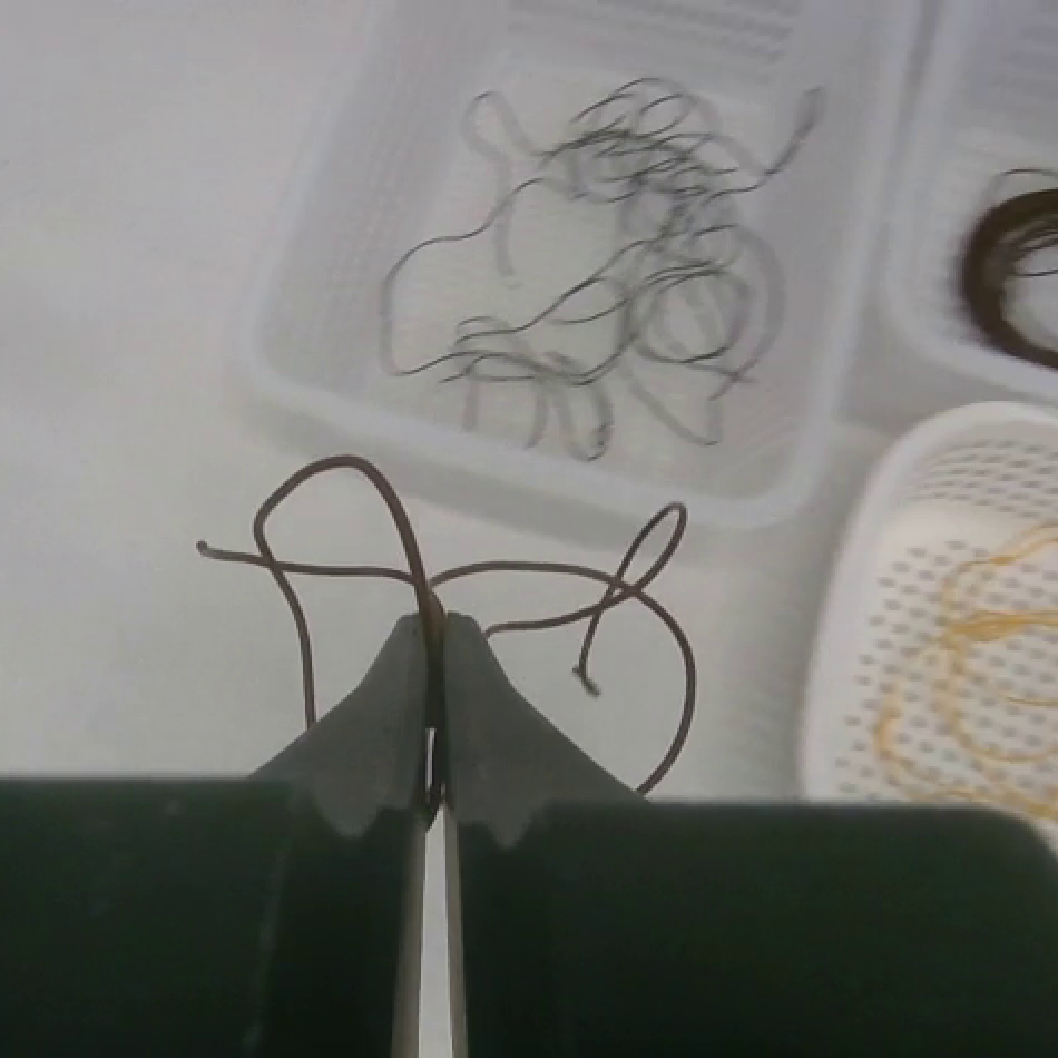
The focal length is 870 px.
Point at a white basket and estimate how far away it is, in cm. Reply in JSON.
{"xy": [388, 179], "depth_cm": 48.8}
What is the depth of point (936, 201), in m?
0.512
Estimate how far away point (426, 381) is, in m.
0.493
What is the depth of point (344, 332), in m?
0.476
